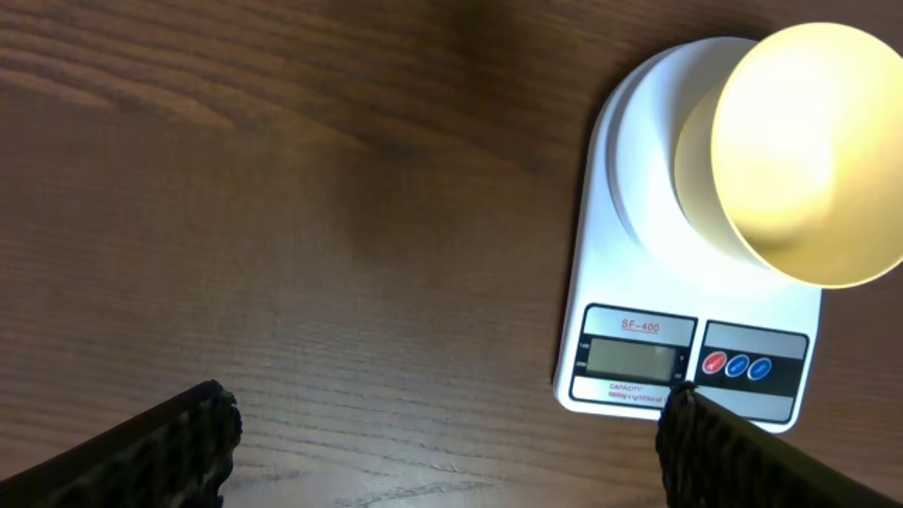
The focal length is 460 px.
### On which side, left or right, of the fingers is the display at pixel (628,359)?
Right.

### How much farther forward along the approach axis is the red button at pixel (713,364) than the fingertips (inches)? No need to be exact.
5 in.

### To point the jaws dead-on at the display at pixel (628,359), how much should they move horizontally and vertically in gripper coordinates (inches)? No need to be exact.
Right 4 in, down 4 in.

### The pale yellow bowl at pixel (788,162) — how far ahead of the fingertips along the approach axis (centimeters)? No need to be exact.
17 cm.

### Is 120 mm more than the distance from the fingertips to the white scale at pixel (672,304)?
No.

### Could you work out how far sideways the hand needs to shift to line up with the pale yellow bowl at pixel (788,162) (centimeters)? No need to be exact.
Right 18 cm.

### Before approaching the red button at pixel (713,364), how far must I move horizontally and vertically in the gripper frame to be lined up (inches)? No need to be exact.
Right 6 in, down 4 in.

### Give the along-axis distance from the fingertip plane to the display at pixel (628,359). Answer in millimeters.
132 mm.

